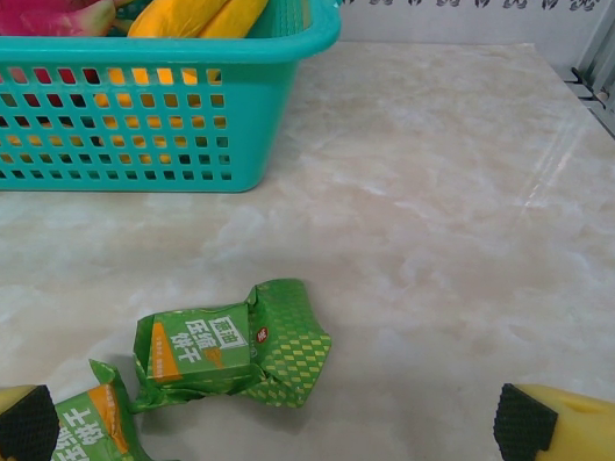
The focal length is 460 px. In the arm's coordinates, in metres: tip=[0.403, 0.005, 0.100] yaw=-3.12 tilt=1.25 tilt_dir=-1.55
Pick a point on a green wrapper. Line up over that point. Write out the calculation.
Green wrapper: at (260, 347)
Spot straight below the gripper: below the picture
Gap right in the picture ≈ -0.006 m
Gap up in the picture ≈ 0.059 m
Picture right, in the arm's axes = (cos(yaw), sin(yaw)) = (cos(-3.12), sin(-3.12)) = (-1.000, -0.022)
Picture up, in the arm's axes = (-sin(yaw), cos(yaw)) = (0.022, -1.000)
Move = gap right * picture right + gap up * picture up = -0.006 * (-1.000, -0.022) + 0.059 * (0.022, -1.000) = (0.007, -0.059) m
New position = tip + move = (0.403, 0.005) + (0.007, -0.059) = (0.410, -0.054) m
Distance to move = sqrt(0.007^2 + (-0.059)^2) = 0.059 m
Lined up to begin with (within 0.02 m)? 0.059 >= 0.02, so no
